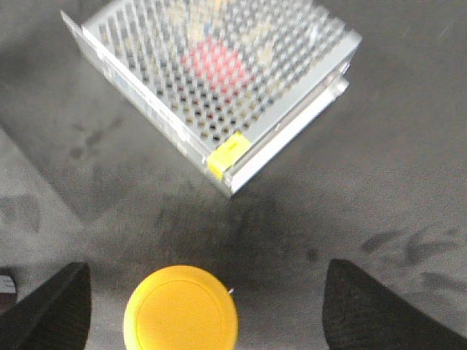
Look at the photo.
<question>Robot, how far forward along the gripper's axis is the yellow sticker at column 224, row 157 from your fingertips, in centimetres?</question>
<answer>About 9.0 cm.</answer>
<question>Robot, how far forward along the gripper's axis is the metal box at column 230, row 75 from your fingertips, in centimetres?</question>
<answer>About 11.7 cm.</answer>
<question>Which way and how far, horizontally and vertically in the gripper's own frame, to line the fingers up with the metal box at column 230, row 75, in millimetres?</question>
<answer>Move the gripper 12 mm to the right and 48 mm up.</answer>
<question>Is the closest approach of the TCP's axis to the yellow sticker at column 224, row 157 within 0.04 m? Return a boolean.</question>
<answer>true</answer>
